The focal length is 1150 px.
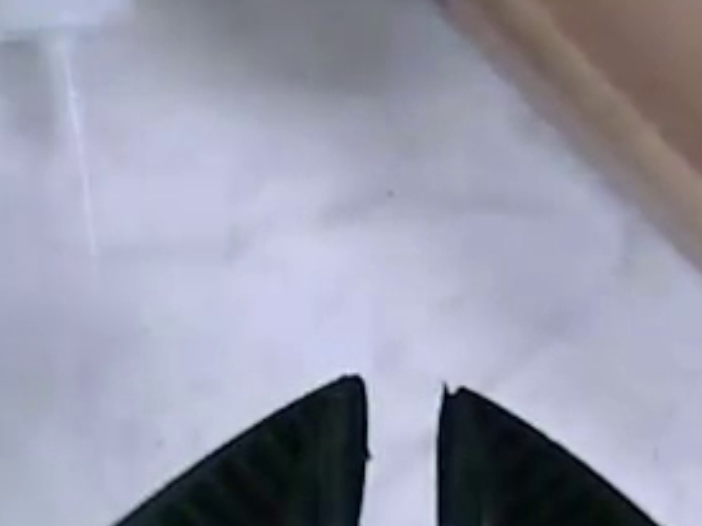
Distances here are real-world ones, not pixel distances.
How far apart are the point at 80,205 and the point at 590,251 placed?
8.1 centimetres

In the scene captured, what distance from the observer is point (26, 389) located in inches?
7.36

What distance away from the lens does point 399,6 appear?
0.18 metres

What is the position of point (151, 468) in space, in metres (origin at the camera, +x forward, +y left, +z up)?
(0.189, 0.032, -0.033)

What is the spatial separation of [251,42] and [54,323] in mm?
54

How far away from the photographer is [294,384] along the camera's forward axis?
0.613 feet

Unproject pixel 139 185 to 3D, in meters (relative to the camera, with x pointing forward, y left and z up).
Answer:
(0.183, 0.033, 0.012)

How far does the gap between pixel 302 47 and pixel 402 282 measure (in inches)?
1.57

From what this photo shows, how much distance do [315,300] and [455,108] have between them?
0.04 meters

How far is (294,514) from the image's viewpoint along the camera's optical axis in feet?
0.38

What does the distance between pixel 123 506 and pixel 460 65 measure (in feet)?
0.29

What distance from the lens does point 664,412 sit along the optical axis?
187 mm

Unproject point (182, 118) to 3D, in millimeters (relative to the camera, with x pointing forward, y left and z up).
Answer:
(182, 26, 22)

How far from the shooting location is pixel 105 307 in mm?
185

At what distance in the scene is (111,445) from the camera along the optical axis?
188 mm

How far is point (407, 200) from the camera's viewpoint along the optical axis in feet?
0.60

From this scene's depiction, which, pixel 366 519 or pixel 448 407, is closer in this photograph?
pixel 448 407

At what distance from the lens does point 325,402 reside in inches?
5.28
